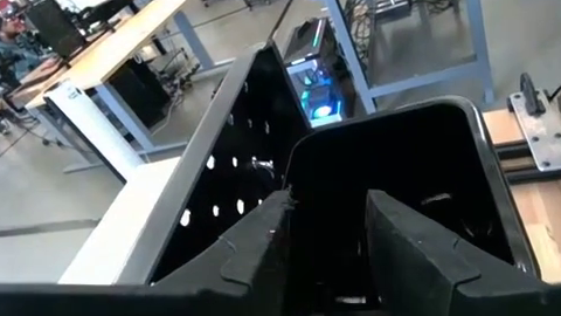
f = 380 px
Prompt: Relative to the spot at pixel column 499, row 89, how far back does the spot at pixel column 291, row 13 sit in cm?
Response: 223

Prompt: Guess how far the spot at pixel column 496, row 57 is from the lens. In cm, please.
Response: 213

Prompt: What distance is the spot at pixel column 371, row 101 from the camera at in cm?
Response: 193

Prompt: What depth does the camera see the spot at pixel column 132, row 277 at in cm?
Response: 10

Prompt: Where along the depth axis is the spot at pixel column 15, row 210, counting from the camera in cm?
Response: 333

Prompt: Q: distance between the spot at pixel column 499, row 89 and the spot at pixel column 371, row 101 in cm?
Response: 70

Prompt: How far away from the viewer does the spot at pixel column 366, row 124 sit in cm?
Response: 16

